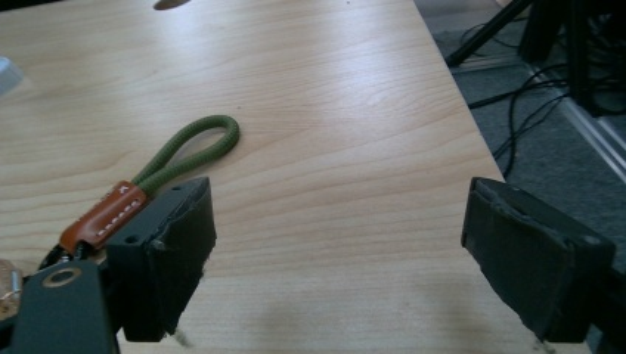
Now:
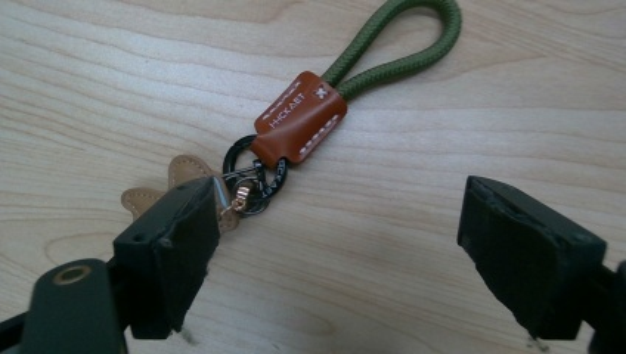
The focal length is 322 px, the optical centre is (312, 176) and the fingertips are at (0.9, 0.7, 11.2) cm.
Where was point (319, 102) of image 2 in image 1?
[120, 195]
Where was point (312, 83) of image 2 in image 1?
[120, 186]
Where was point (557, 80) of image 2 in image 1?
[320, 138]
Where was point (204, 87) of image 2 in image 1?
[47, 219]
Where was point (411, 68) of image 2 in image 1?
[200, 159]
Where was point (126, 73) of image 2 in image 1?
out of view
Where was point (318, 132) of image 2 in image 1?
[117, 216]
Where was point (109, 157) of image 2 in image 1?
out of view
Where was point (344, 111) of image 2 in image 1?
[143, 197]
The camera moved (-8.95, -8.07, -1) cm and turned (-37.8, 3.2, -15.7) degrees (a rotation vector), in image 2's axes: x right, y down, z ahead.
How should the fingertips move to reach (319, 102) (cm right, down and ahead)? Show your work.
In image 1: (120, 195)
Lens distortion: small
With the camera's turn undone = (120, 195) rotated by (37.8, -3.2, 15.7) degrees = (72, -130)
Parallax in x = 72 − 319 = -247 px
Pixels from centre = 72 − 312 = -240 px
Depth = (focal length × move right − pixels from centre × move ahead) ÷ parallax = (322 × (-8.95) − (-240) × (-1)) ÷ (-247) = (-2881.9 − 240) ÷ (-247) = -3121.9 ÷ (-247) = 12.6 cm
Right of the camera = (x − centre x) × depth ÷ focal length = (319 − 312) × 12.6 ÷ 322 = 0.3 cm
Down from the camera = (y − centre y) × depth ÷ focal length = (102 − 176) × 12.6 ÷ 322 = -2.9 cm
From the fingertips = (right, down, depth) − fingertips = (0.3, -2.9, 12.6) − (0.9, 0.7, 11.2) = (-0.6, -3.6, 1.4) cm
Between the fingers? no
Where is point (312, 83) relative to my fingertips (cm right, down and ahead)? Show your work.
In image 1: (120, 186)
Lens distortion: small
With the camera's turn undone = (120, 186) rotated by (37.8, -3.2, 15.7) degrees = (70, -147)
Parallax in x = 70 − 312 = -242 px
Pixels from centre = 70 − 312 = -242 px
Depth = (focal length × move right − pixels from centre × move ahead) ÷ parallax = (322 × (-8.95) − (-242) × (-1)) ÷ (-242) = (-2881.9 − 242) ÷ (-242) = -3123.9 ÷ (-242) = 12.9 cm
Right of the camera = (x − centre x) × depth ÷ focal length = (312 − 312) × 12.9 ÷ 322 = 0.0 cm
Down from the camera = (y − centre y) × depth ÷ focal length = (83 − 176) × 12.9 ÷ 322 = -3.7 cm
From the fingertips = (right, down, depth) − fingertips = (0.0, -3.7, 12.9) − (0.9, 0.7, 11.2) = (-0.9, -4.4, 1.7) cm
Between the fingers? no
